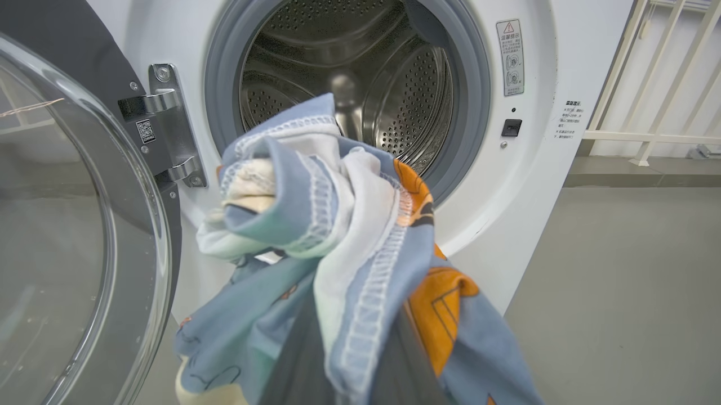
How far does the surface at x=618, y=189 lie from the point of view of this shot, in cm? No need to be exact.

Approximately 121 cm.

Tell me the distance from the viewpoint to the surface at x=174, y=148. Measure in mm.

Approximately 302 mm.

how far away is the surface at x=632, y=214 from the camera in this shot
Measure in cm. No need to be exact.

Approximately 104 cm.

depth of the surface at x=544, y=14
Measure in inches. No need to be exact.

Approximately 11 in.

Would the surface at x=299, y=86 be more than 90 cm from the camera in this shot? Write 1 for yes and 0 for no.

0

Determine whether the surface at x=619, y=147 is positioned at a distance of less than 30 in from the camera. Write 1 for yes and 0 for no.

0

